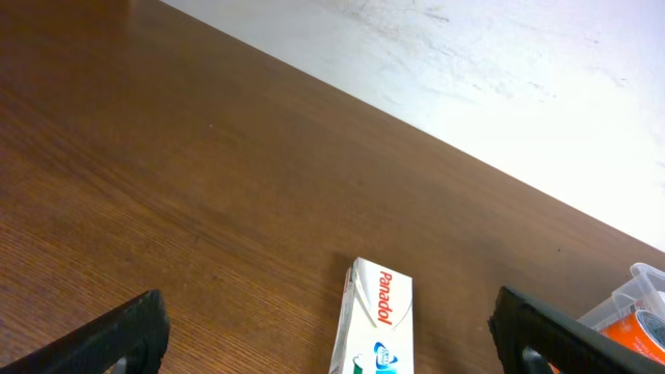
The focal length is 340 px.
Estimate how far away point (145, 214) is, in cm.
27.1
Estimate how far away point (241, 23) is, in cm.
60.0
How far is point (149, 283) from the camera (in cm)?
23.2
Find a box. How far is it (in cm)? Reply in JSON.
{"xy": [372, 349], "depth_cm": 22.3}
